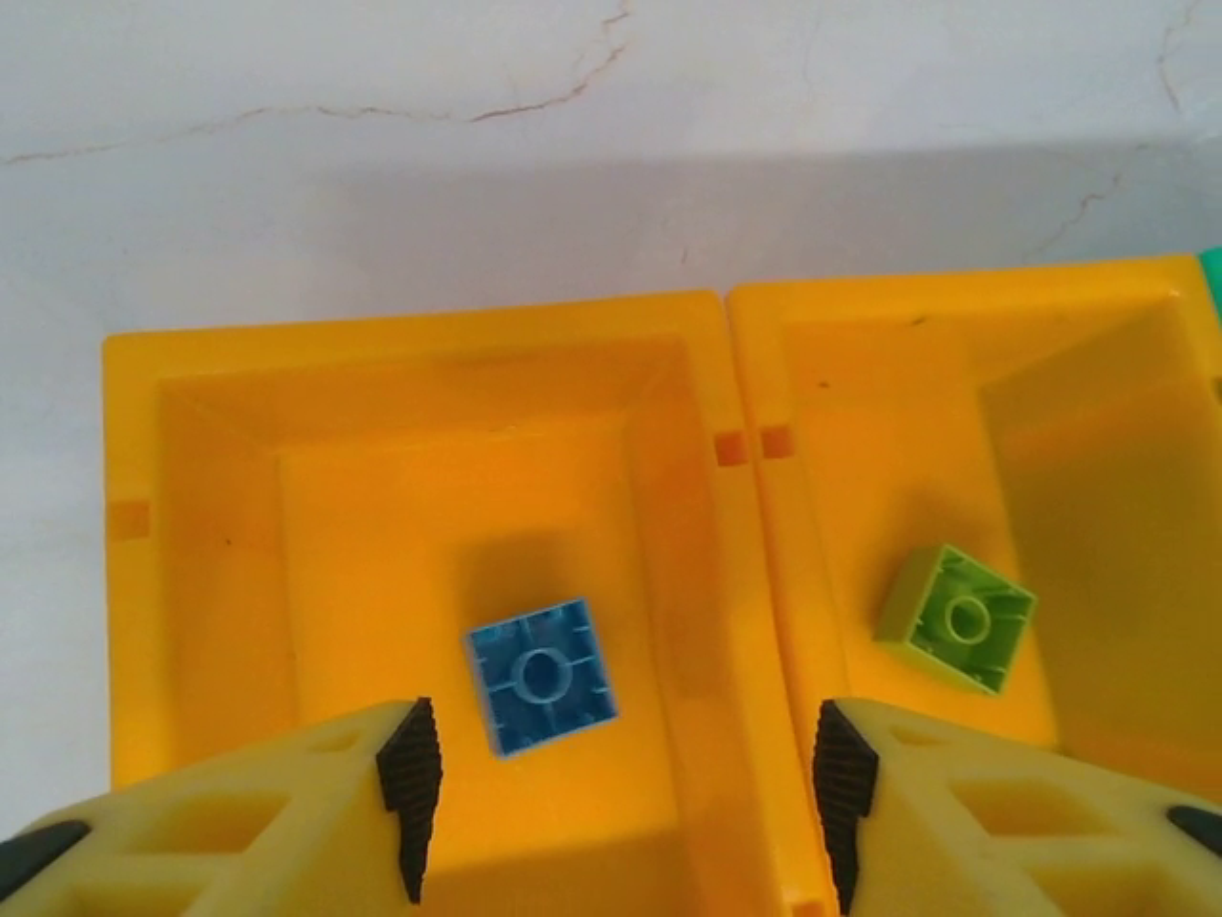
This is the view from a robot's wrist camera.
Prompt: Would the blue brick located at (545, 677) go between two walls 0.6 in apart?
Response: no

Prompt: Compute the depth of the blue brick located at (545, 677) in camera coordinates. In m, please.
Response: 0.188

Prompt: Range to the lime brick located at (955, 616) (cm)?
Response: 21.1

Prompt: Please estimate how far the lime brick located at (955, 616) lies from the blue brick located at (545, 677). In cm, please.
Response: 11.7

